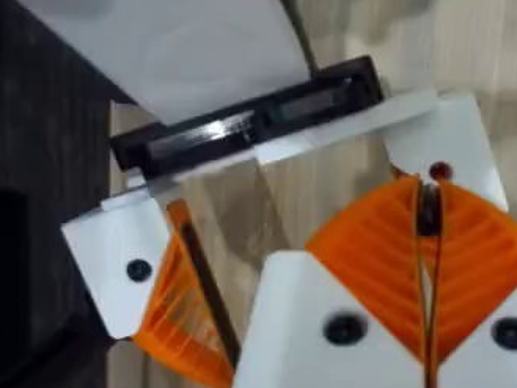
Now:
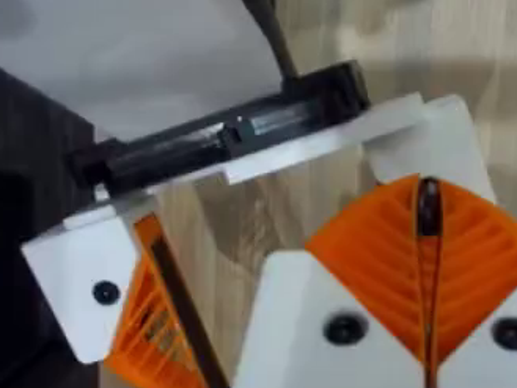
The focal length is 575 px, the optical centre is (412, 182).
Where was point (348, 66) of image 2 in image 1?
[368, 58]
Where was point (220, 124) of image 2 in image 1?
[252, 110]
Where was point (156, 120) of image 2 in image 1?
[195, 105]
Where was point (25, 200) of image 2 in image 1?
[21, 213]
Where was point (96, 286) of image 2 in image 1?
[130, 264]
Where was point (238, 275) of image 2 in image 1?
[245, 272]
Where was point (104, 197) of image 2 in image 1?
[138, 182]
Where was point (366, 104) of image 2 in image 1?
[382, 96]
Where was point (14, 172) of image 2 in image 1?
[10, 188]
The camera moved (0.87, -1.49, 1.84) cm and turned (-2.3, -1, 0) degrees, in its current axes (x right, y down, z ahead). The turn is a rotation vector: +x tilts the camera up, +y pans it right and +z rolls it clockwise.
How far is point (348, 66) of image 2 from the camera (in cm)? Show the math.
Match in image 1: (368, 58)
Lens distortion: small
With the camera's turn undone = (368, 58) rotated by (2.3, 1, 0) degrees = (378, 34)
Parallax in y = 34 - 66 = -32 px
Pixels from centre = 34 - 182 = -148 px
Depth = (focal length * move down - pixels from centre * move ahead) / parallax = (575 * (-1.49) - (-148) * 1.84) / (-32) = (-856.75 - (-272.32)) / (-32) = -584.43 / (-32) = 18.3 cm
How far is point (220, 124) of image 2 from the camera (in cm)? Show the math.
Match in image 1: (252, 110)
Lens distortion: small
With the camera's turn undone = (252, 110) rotated by (2.3, 1, 0) degrees = (262, 87)
Parallax in x = 262 - 220 = 42 px
Pixels from centre = 262 - 412 = -150 px
Depth = (focal length * move right - pixels from centre * move ahead) / parallax = (575 * 0.87 - (-150) * 1.84) / 42 = (500.25 - (-276)) / 42 = 776.25 / 42 = 18.5 cm
